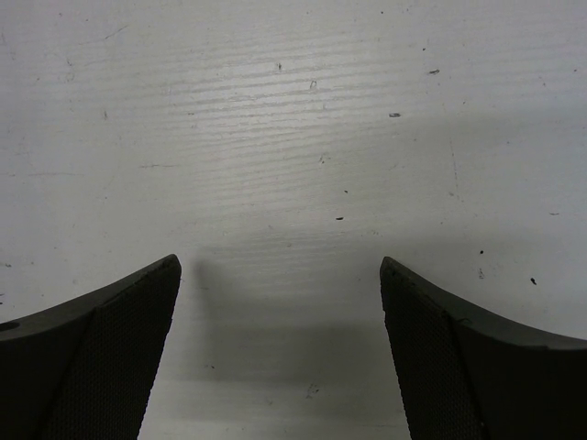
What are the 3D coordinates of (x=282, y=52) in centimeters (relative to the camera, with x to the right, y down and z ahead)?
(-0.5, -7.2, 14.8)

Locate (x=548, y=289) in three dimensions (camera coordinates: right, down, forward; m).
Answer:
(0.103, 0.026, 0.143)

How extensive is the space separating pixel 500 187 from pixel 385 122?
52mm

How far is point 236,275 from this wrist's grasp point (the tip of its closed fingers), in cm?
2.3

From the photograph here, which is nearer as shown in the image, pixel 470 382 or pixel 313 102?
pixel 470 382

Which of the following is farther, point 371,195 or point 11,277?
point 11,277

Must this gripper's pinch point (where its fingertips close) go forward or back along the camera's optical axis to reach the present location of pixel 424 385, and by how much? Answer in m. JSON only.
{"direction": "back", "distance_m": 0.050}

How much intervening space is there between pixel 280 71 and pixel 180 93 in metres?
0.045

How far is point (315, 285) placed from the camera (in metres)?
0.157

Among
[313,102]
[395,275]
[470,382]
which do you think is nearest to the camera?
[470,382]

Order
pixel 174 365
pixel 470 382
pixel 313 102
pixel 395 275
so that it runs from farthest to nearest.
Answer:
1. pixel 174 365
2. pixel 313 102
3. pixel 395 275
4. pixel 470 382

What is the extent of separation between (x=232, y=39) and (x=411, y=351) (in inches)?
5.44

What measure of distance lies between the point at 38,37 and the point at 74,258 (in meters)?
0.103

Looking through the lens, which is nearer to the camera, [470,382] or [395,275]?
[470,382]

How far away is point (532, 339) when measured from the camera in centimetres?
6.8

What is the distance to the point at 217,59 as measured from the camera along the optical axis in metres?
0.152

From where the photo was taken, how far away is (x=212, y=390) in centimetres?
16.9

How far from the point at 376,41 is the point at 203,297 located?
5.19 inches

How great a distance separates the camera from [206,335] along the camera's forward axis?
0.166 m

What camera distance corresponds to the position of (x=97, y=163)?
0.540ft

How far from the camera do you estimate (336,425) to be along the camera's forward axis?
0.162m

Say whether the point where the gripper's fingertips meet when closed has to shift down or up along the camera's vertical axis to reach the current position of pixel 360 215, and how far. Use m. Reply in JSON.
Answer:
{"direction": "up", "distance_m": 0.021}

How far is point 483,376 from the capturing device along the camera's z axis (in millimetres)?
68

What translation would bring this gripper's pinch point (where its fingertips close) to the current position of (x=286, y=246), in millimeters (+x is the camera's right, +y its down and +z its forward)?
(3, -8, 7)

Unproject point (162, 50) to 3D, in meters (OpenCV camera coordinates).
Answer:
(-0.057, -0.076, 0.155)

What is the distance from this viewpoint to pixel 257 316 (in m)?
0.162

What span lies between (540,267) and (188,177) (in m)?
0.152
